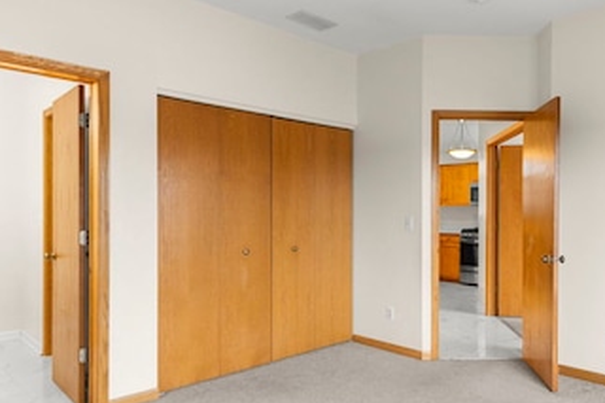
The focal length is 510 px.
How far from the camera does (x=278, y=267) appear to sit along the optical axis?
4.26 metres

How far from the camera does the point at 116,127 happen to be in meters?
3.45

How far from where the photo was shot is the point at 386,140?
14.6 ft

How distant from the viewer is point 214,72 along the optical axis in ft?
12.6

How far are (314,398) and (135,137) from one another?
205cm

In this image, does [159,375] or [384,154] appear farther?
[384,154]

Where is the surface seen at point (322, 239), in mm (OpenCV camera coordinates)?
(213, 342, 4554)

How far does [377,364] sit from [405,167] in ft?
5.39

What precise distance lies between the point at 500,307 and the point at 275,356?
288cm

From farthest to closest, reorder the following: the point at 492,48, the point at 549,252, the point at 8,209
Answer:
the point at 8,209, the point at 492,48, the point at 549,252

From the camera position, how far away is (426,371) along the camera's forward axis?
3752 mm

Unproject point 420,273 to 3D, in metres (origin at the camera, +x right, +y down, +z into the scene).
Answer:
(1.00, 0.60, 4.10)

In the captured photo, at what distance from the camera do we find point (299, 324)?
4381 mm

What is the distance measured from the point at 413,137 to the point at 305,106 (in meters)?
0.94

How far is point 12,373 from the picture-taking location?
4213mm

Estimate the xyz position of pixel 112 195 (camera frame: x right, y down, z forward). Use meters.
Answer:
(-1.13, -0.03, 3.41)

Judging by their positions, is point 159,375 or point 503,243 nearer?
point 159,375

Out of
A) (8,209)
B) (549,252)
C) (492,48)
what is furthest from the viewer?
(8,209)

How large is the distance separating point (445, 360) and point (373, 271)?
999 millimetres

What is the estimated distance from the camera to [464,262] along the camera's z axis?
27.2ft

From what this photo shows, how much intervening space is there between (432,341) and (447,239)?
4.52 m

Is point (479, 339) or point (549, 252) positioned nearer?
point (549, 252)

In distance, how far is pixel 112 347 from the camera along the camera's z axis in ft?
11.1
